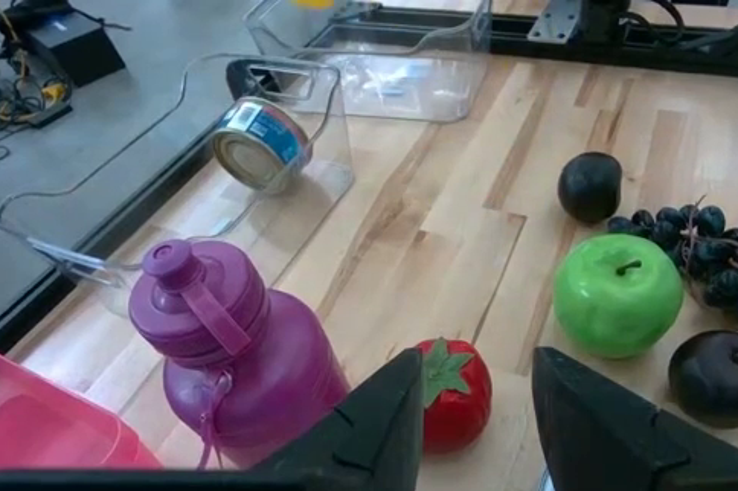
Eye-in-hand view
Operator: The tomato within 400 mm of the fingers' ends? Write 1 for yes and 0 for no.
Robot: 1
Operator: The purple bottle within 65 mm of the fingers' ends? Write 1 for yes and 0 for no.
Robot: 0
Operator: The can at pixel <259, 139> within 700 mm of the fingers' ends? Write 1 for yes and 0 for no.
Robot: 1
